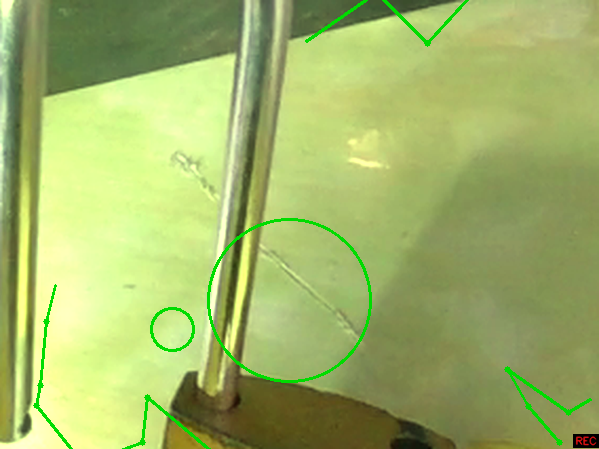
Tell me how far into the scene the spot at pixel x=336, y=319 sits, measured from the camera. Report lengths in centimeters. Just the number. 10.6
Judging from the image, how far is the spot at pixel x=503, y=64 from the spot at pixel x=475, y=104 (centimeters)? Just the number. 0.6
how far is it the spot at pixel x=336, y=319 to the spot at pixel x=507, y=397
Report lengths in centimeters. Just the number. 2.2
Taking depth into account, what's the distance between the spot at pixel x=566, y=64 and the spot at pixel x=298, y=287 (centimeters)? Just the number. 4.3
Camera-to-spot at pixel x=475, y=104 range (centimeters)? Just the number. 10.3
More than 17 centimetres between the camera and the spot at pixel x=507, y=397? no
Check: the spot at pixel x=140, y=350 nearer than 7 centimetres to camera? no
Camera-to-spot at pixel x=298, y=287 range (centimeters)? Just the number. 10.8
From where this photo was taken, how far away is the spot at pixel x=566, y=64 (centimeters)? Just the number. 10.0
